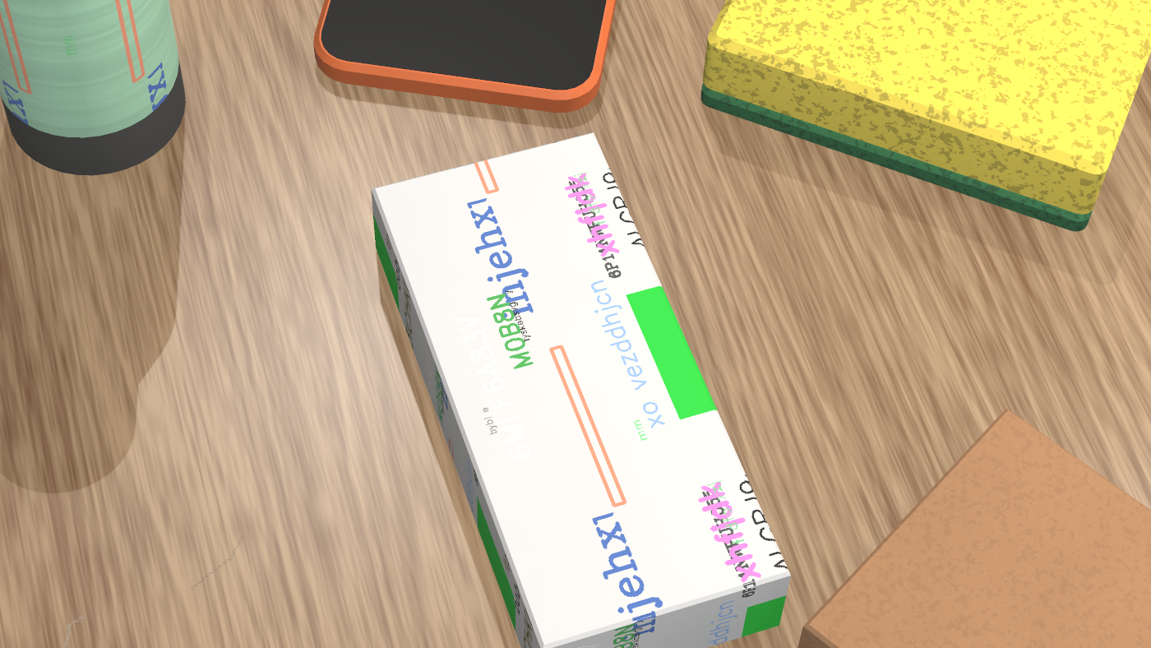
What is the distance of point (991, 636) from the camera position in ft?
1.518

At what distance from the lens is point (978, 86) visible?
0.541 metres

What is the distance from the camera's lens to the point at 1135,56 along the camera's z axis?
1.798 feet

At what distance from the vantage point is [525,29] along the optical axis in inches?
22.48

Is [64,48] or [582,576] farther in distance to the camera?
[64,48]

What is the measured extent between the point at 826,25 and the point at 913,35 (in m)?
0.022

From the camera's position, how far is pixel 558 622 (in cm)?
45.9

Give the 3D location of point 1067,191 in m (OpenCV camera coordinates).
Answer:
(0.118, -0.032, 0.538)

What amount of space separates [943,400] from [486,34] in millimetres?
150

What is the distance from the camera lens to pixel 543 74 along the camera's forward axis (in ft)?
1.846

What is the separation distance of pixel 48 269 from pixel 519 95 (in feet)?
0.404

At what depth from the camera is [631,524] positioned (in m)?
0.472

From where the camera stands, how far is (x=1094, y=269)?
0.544 meters

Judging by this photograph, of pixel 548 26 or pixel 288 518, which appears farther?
pixel 548 26

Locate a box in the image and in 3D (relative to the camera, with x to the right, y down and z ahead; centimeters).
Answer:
[575,407], at (0.0, 1.8, 48.8)

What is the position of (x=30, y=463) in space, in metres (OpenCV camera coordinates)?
(-0.123, 0.032, 0.505)

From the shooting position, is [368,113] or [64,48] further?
[368,113]

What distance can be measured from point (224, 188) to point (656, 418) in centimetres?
13.3
